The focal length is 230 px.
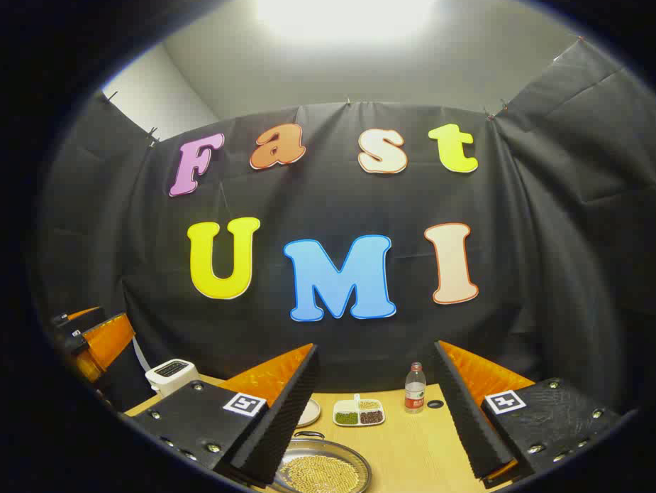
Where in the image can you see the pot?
(322,474)

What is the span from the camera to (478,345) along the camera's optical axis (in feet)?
2.034

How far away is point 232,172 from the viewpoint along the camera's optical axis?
810 mm

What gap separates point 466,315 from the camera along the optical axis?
649 mm

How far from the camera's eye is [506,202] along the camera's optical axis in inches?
26.67

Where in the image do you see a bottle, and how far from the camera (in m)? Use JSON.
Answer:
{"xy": [415, 388], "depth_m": 0.473}

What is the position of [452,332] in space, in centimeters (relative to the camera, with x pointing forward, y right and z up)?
(64.5, 41.7, -33.9)

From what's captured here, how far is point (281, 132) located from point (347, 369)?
1.043m

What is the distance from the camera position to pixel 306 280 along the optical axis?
28.79 inches

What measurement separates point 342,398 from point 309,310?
386 millimetres

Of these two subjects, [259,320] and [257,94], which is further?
[257,94]

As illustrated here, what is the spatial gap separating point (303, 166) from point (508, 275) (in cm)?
90.3

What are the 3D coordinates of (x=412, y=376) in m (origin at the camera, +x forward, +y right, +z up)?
(0.494, 0.212, -0.406)

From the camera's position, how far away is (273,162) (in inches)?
31.53

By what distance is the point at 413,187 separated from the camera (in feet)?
2.393

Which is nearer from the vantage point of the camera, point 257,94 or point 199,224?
point 199,224

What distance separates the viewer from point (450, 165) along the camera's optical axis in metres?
0.728

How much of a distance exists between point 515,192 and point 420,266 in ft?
1.797
